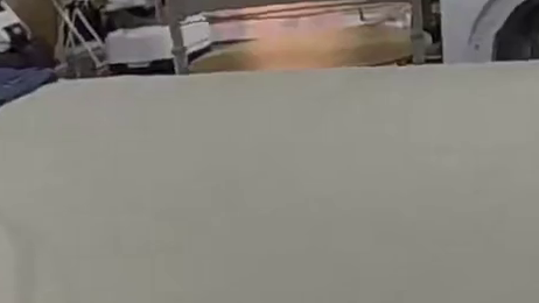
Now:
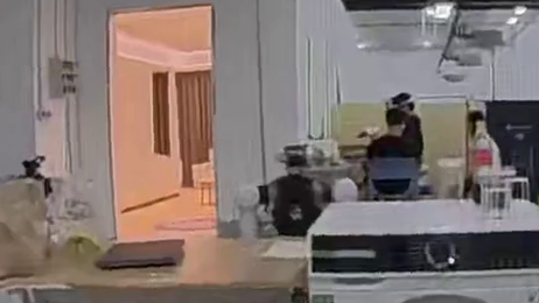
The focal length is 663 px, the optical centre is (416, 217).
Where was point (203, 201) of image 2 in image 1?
out of view
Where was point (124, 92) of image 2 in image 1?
out of view
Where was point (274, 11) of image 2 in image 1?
out of view
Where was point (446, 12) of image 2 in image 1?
out of view
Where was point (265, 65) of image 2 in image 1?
out of view
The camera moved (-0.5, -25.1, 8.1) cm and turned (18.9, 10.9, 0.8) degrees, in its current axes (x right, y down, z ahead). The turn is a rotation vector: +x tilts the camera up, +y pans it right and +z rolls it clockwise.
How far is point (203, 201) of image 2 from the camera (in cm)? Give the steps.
In image 1: out of view, so can't triangulate
Estimated depth: about 677.7 cm
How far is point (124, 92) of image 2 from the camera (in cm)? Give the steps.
In image 1: out of view, so can't triangulate
Estimated depth: about 647.7 cm
